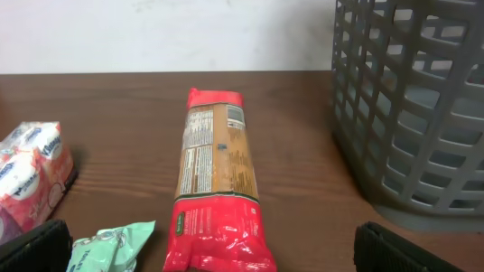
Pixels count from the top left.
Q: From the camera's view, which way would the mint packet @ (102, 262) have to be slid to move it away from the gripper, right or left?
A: left
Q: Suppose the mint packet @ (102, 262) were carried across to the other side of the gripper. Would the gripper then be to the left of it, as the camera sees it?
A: yes
